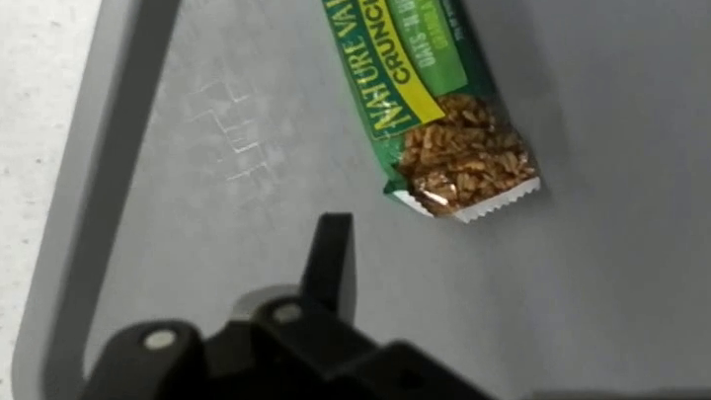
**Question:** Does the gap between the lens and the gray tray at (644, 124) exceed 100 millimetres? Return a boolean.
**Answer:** true

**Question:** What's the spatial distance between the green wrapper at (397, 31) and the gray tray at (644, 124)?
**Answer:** ~100 millimetres

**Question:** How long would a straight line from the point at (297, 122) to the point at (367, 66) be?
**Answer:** ~44 millimetres

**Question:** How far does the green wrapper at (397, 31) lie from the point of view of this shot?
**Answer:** ~222 millimetres

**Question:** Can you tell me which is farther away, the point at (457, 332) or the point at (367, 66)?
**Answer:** the point at (457, 332)

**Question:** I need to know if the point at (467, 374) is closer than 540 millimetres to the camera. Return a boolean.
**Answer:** true

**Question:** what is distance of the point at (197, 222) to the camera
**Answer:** ~273 millimetres

